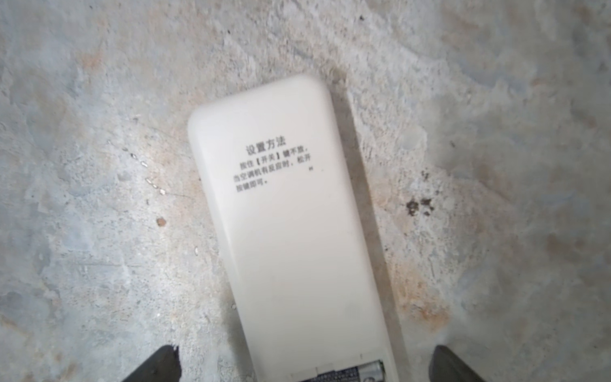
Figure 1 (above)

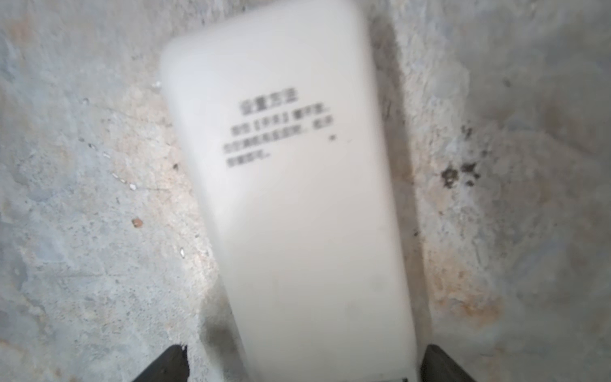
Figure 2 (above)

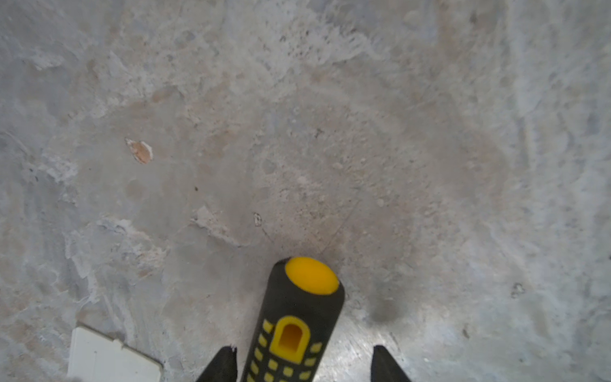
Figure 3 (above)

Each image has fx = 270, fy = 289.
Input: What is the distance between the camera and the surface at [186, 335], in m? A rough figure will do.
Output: In camera coordinates, the surface at [186, 335] has a depth of 0.12 meters.
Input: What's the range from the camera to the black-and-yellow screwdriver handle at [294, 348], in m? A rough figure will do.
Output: As far as I can tell, the black-and-yellow screwdriver handle at [294, 348] is 0.08 meters from the camera.
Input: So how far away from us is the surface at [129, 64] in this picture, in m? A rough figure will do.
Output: In this image, the depth of the surface at [129, 64] is roughly 0.11 meters.
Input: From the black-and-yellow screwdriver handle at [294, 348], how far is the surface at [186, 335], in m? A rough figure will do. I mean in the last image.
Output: Between the black-and-yellow screwdriver handle at [294, 348] and the surface at [186, 335], the distance is 0.07 meters.
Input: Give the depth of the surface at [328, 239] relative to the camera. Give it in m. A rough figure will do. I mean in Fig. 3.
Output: The distance from the camera to the surface at [328, 239] is 0.10 meters.
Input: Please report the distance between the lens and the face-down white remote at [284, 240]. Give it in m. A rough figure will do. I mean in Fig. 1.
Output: As far as I can tell, the face-down white remote at [284, 240] is 0.10 meters from the camera.
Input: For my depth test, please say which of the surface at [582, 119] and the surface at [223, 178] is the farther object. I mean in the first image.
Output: Of the surface at [582, 119] and the surface at [223, 178], the more distant from the viewpoint is the surface at [582, 119].
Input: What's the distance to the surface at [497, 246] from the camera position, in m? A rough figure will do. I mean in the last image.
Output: Looking through the camera, the surface at [497, 246] is about 0.09 meters away.
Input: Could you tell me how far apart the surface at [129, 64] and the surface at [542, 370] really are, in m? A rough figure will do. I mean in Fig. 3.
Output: The direct distance between the surface at [129, 64] and the surface at [542, 370] works out to 0.19 meters.
